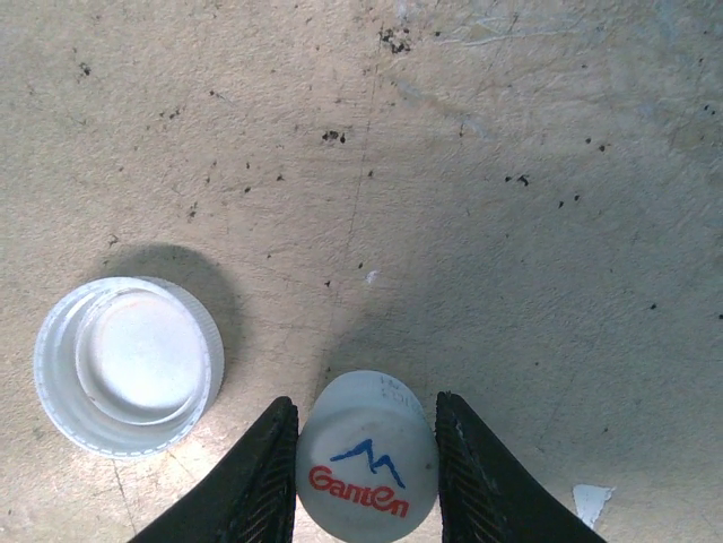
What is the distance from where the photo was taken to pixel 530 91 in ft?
0.331

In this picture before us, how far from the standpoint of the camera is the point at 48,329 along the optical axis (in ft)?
0.331

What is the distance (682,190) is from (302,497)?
0.107 metres

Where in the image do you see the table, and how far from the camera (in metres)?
(508, 170), 0.102 metres

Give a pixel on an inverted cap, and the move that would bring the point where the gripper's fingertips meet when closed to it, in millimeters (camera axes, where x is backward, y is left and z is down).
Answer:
[128,364], offset (-10, 58, -10)

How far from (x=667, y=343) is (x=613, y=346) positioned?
0.041ft

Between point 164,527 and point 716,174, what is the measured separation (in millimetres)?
127

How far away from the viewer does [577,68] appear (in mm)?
100

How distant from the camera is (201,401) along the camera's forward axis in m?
0.100

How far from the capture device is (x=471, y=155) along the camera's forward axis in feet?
0.336

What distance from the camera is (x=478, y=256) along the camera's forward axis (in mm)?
104

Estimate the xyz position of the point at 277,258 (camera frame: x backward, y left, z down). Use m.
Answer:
(-0.105, 0.020, -0.002)

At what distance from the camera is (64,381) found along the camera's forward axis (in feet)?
0.354

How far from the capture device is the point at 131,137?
10.5cm

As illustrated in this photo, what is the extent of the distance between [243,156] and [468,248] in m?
0.057

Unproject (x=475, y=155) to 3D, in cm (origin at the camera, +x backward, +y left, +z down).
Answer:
(-10.2, -2.6, -2.6)
